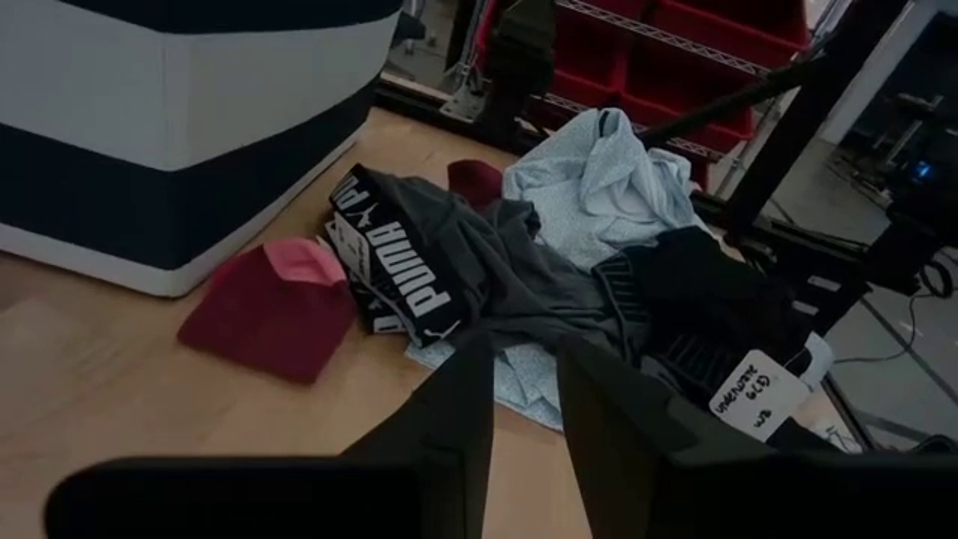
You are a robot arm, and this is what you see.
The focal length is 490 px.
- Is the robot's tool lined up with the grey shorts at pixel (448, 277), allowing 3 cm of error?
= nope
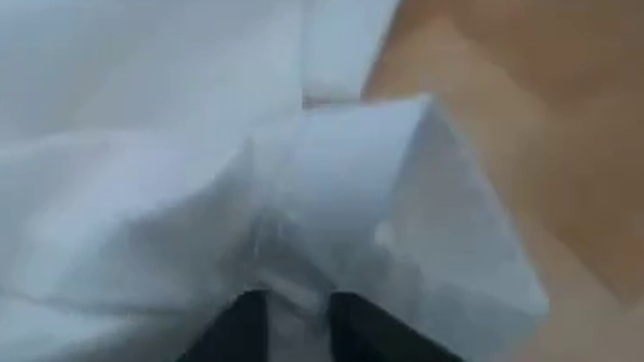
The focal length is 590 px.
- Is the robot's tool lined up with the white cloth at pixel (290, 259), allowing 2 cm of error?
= yep
